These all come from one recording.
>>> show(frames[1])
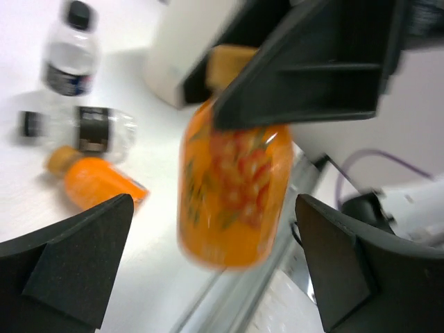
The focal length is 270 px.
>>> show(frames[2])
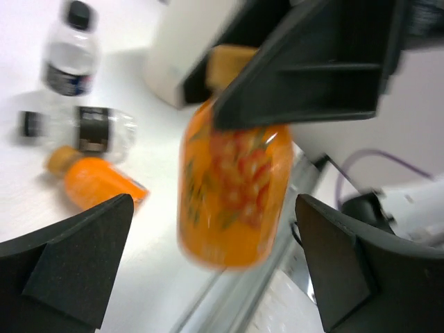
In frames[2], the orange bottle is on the left.
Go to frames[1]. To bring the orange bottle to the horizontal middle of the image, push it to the right.
